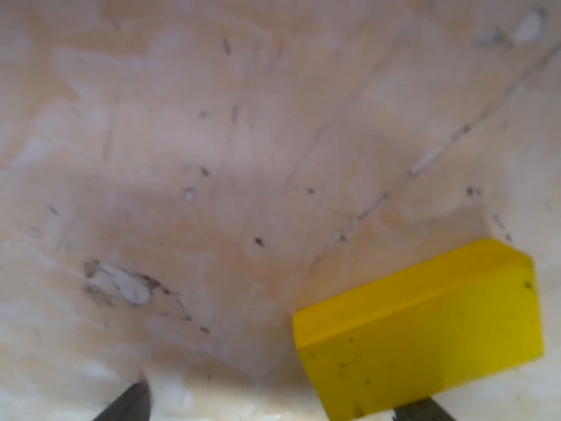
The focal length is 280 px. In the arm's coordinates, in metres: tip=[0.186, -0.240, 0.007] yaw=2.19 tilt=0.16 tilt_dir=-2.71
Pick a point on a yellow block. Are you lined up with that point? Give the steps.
Yellow block: at (440, 324)
Spot straight below the gripper: (269, 394)
Error right in the image ≈ 0.042 m
Error up in the image ≈ 0.036 m
Image right, in the arm's axes = (cos(yaw), sin(yaw)) = (cos(2.19), sin(2.19)) = (-0.580, 0.814)
Image up, in the arm's axes = (-sin(yaw), cos(yaw)) = (-0.814, -0.580)
Move = error right × image right + error up × image up = 0.042 × (-0.580, 0.814) + 0.036 × (-0.814, -0.580) = (-0.054, 0.013) m
New position = tip + move = (0.186, -0.240) + (-0.054, 0.013) = (0.132, -0.227) m
Length of the move = √((-0.054)² + 0.013²) = 0.056 m
Lined up (within 0.02 m)? 0.056 ≥ 0.02, so no
